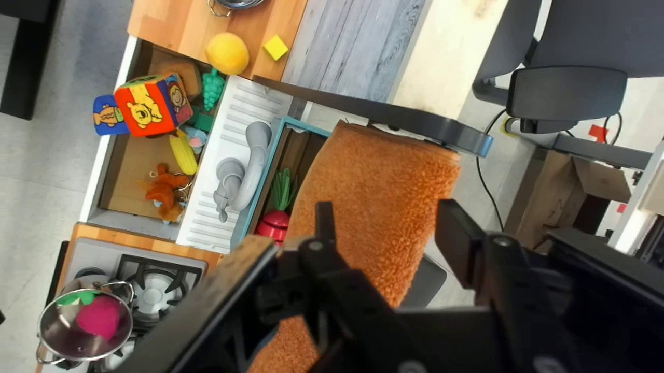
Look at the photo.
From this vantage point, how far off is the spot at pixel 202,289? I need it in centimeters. 9.9
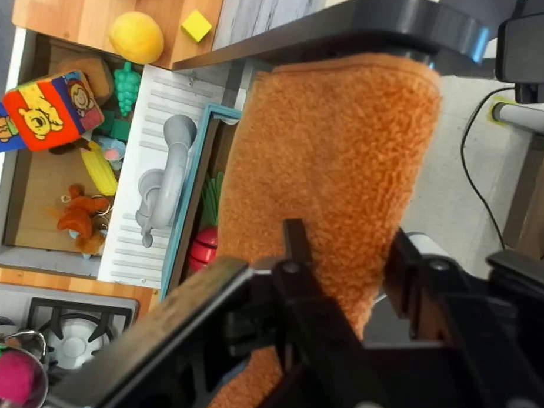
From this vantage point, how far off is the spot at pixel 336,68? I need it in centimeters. 16.2
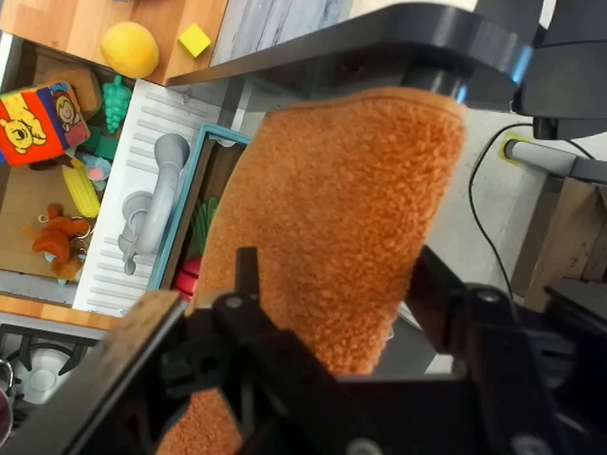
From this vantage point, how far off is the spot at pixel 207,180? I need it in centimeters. 48.7
